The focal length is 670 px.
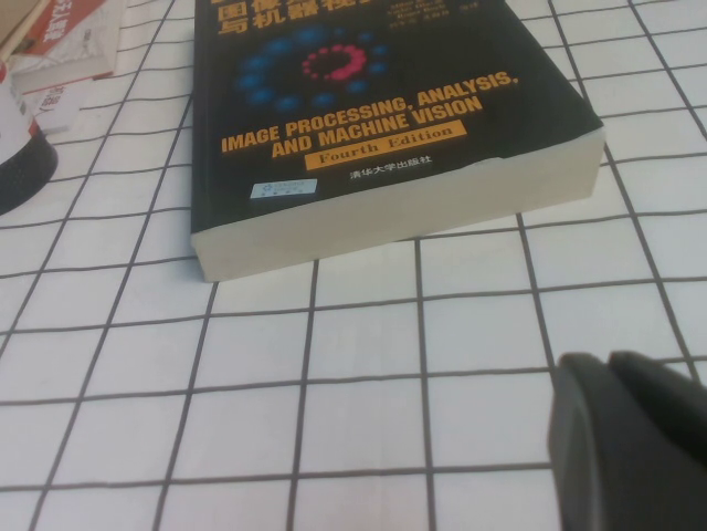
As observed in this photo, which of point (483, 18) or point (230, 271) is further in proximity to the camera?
point (483, 18)

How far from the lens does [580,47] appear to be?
406 millimetres

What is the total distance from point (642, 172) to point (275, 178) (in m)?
0.17

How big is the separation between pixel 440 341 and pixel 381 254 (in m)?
0.06

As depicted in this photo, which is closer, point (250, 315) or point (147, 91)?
point (250, 315)

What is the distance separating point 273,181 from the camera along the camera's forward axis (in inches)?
12.26

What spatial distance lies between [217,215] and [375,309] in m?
0.08

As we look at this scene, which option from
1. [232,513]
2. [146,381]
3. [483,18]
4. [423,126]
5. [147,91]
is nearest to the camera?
[232,513]

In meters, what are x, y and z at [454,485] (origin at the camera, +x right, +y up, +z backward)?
(0.037, -0.071, -0.225)

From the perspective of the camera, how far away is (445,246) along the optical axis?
0.31m

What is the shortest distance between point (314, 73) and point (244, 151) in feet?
0.22

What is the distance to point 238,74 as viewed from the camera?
0.39 metres

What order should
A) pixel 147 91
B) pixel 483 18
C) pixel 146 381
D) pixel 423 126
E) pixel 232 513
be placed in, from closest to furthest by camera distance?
1. pixel 232 513
2. pixel 146 381
3. pixel 423 126
4. pixel 483 18
5. pixel 147 91

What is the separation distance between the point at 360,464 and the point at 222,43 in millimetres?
290

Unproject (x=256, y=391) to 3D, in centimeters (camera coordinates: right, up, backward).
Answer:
(-3.5, -4.8, -26.9)

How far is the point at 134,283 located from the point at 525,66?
8.70 inches

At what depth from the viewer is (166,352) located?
0.29m

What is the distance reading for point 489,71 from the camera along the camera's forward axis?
1.113 feet

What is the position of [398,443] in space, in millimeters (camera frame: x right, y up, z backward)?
(19, -61, -240)

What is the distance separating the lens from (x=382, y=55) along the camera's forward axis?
369 millimetres

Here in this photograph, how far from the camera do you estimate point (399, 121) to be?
0.33 meters

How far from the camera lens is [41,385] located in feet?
0.96

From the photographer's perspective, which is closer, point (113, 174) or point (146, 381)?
point (146, 381)
